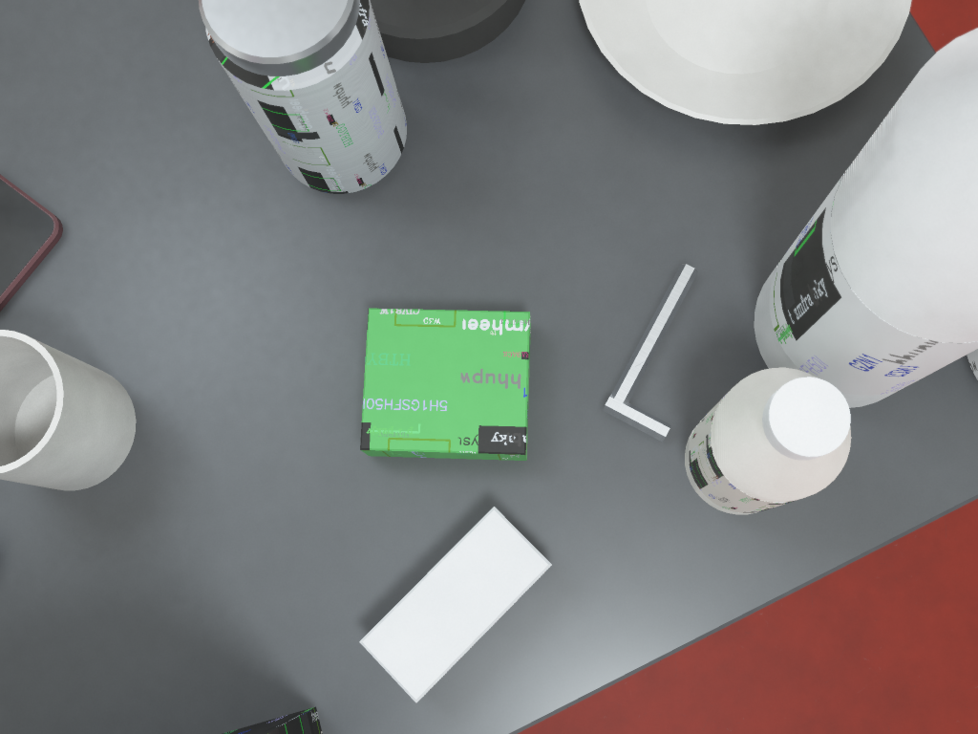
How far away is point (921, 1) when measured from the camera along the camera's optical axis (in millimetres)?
1555

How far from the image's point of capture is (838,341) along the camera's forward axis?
1.475ft

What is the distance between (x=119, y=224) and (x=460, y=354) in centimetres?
21.0

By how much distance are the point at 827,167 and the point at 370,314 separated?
0.843 feet

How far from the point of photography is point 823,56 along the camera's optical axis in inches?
22.70

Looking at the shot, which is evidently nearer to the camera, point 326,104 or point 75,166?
point 326,104

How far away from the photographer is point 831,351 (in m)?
0.46

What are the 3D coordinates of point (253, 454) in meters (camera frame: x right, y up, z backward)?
(-0.123, -0.046, -0.561)

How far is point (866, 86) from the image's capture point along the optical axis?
582mm

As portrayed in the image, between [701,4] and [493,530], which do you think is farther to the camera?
[701,4]

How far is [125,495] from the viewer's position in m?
0.56

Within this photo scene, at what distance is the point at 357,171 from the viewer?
0.56 m

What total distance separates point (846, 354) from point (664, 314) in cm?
11.9

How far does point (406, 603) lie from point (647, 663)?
12.5 cm

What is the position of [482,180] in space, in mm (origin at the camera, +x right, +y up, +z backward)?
(-3, 102, -583)

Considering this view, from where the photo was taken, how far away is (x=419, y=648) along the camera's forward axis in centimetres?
50.3

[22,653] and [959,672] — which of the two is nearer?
[22,653]
